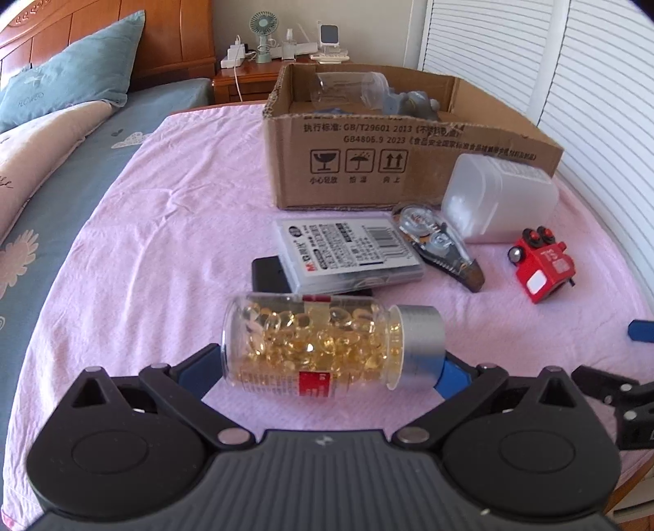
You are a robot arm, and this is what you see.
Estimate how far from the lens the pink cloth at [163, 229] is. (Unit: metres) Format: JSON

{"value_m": 0.217}

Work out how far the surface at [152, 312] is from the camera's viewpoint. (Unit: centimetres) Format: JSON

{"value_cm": 16.9}

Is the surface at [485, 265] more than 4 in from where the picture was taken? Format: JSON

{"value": true}

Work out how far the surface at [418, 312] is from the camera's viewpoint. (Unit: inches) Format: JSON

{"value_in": 4.7}

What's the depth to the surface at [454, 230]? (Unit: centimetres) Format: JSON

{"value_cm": 20.8}

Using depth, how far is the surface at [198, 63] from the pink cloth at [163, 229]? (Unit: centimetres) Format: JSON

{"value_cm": 97.9}

